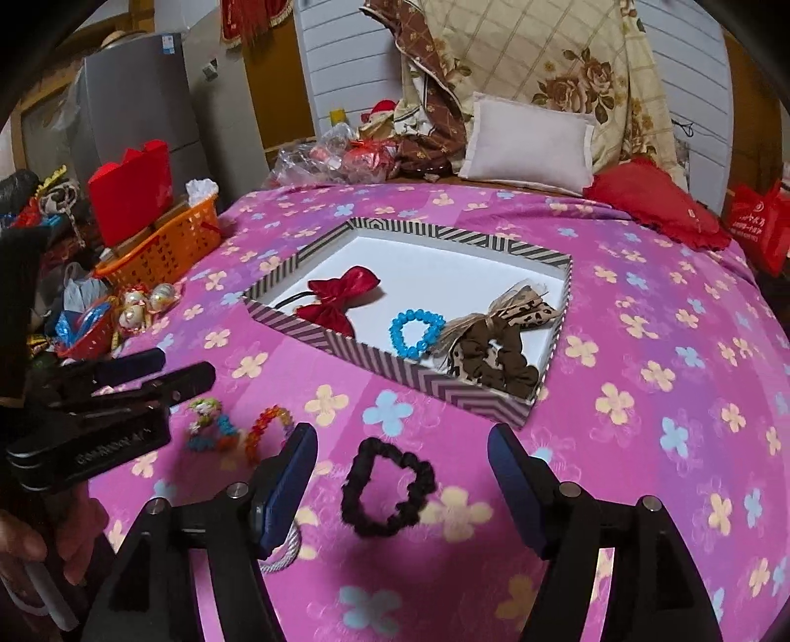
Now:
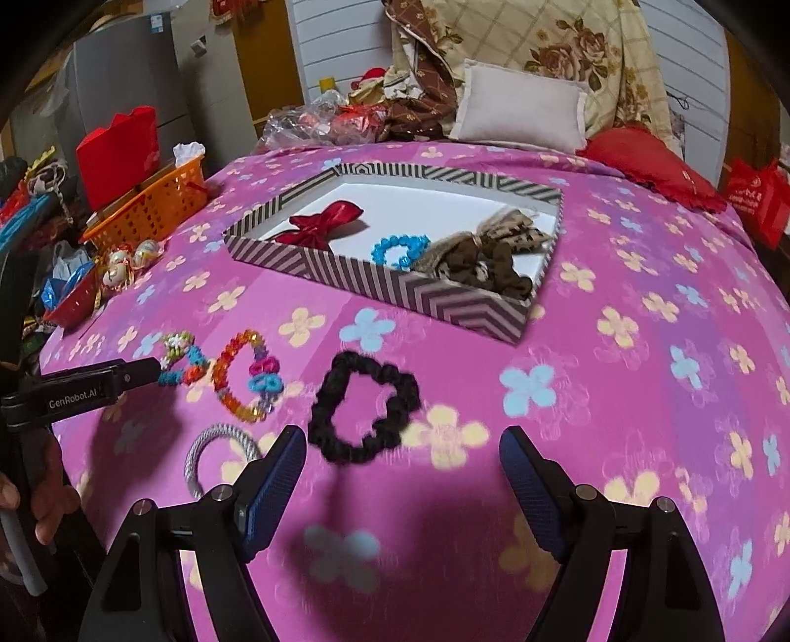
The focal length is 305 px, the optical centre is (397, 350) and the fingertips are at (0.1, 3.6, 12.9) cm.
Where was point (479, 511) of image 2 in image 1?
[481, 574]
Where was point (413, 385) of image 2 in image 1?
[430, 473]
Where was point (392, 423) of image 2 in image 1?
[412, 506]
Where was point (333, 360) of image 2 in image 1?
[359, 446]
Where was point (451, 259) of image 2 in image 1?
[464, 346]
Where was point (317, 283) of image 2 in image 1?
[338, 358]
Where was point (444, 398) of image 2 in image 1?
[456, 481]
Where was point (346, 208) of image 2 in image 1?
[364, 276]
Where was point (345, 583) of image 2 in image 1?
[373, 630]
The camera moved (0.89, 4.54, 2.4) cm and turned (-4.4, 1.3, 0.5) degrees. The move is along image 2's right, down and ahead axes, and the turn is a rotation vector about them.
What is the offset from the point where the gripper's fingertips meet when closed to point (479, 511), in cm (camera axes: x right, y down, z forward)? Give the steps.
Match in image 1: (481, 574)
Lens distortion: too large to triangulate
Depth ≈ 12.8 cm
Right of the camera ≈ 3.9 cm
Down from the camera ≈ 7.7 cm
From the fingertips = (right, down, depth) - fingertips = (3.9, 7.7, 12.8) - (0.1, 3.6, 12.9) = (3.8, 4.1, -0.1) cm
Between the fingers? no
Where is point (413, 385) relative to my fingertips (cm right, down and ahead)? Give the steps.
Match in image 1: (430, 473)
Lens distortion: too large to triangulate
Depth ≈ 17.0 cm
Right of the camera = (x - centre x) × depth / focal length = (413 - 397) × 17.0 / 305 = 0.9 cm
Down from the camera = (y - centre y) × depth / focal length = (385 - 350) × 17.0 / 305 = 2.0 cm
From the fingertips = (right, down, depth) - fingertips = (0.9, 2.0, 17.0) - (0.1, 3.6, 12.9) = (0.8, -1.6, 4.1) cm
Between the fingers? no
